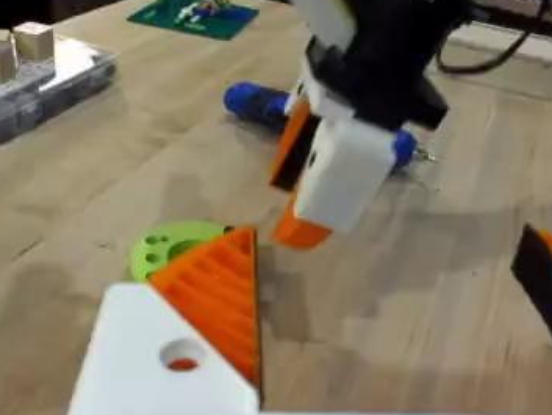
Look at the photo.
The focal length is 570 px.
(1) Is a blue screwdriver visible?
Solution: yep
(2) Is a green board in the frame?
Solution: yep
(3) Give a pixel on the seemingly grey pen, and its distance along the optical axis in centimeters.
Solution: I don't see the seemingly grey pen anywhere in the frame.
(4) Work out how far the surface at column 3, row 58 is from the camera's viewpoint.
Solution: In camera coordinates, the surface at column 3, row 58 has a depth of 54 cm.
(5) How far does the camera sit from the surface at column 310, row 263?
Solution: Measured from the camera, the surface at column 310, row 263 is 44 cm away.
